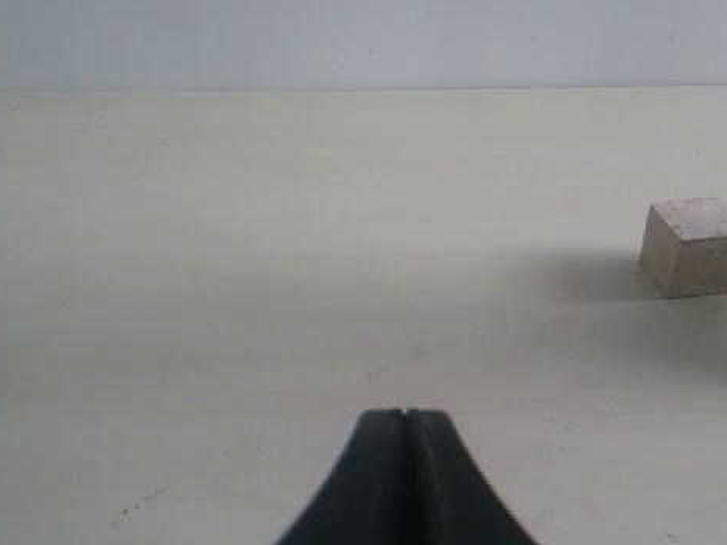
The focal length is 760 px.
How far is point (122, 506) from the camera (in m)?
0.320
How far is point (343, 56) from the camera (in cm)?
65.2
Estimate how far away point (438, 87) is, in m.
0.669
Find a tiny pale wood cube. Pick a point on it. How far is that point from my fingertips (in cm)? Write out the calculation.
Where the fingertips would meet: at (414, 467), depth ≈ 12.0 cm
Tiny pale wood cube: at (695, 243), depth ≈ 40.9 cm
Forward = object depth − fingertip depth = 40.9 − 12.0 = 28.9 cm
Right of the fingertips ≈ 15.3 cm
Down from the fingertips ≈ -4.2 cm
Total distance = √(forward² + right² + down²) = √(28.9² + 15.3² + (-4.2)²) = 33.0 cm
